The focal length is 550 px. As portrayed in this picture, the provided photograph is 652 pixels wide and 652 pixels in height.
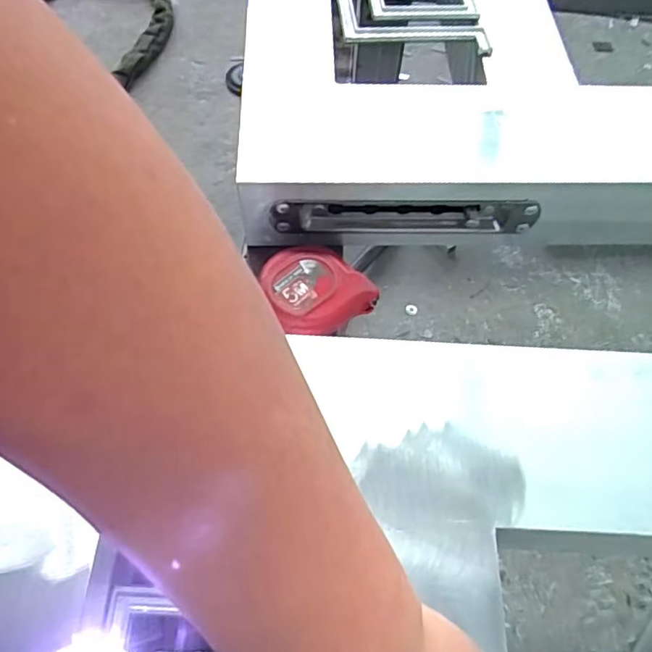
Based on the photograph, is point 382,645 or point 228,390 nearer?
point 228,390

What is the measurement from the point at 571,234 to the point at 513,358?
0.552 feet

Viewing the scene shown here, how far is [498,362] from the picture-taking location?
0.317 m

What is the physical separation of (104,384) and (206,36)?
134.0 centimetres

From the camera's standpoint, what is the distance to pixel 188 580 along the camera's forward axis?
0.148 metres

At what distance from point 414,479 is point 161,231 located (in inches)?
8.04

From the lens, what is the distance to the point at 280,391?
147 mm

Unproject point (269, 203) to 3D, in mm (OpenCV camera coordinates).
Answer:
(-40, -86, 390)

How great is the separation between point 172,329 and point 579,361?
0.860 ft

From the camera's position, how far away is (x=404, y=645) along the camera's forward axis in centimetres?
17.0

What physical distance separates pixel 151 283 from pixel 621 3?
1033 millimetres

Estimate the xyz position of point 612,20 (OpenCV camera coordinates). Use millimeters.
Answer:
(682, -727, 1314)

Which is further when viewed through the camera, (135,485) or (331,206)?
(331,206)

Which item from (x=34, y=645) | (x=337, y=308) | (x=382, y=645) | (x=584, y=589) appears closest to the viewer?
(x=382, y=645)

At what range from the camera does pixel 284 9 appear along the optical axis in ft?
1.739

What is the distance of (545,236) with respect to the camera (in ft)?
1.415

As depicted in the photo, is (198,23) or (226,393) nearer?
(226,393)

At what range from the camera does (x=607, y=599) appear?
712mm

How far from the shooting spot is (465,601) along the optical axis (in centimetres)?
25.0

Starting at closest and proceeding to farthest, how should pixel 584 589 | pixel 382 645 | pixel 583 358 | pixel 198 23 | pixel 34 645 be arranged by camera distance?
pixel 382 645
pixel 34 645
pixel 583 358
pixel 584 589
pixel 198 23

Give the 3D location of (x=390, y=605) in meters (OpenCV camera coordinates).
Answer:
(0.019, 0.085, 0.168)

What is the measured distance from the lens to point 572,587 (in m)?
0.714

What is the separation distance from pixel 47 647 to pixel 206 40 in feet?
4.248
